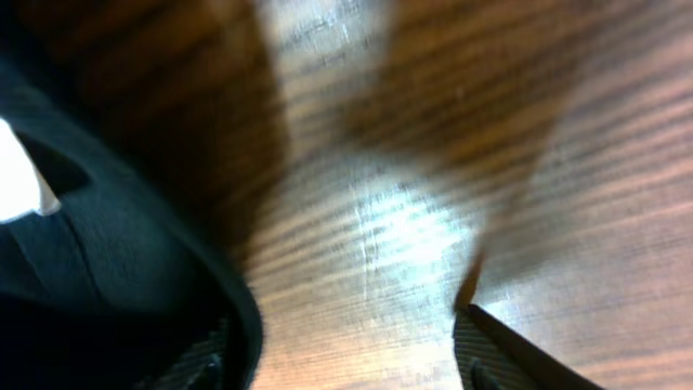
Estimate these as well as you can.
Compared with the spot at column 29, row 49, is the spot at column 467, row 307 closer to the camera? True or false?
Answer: false
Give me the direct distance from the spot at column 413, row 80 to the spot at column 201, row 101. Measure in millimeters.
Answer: 43 mm
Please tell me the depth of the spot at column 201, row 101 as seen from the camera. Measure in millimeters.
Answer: 73 mm
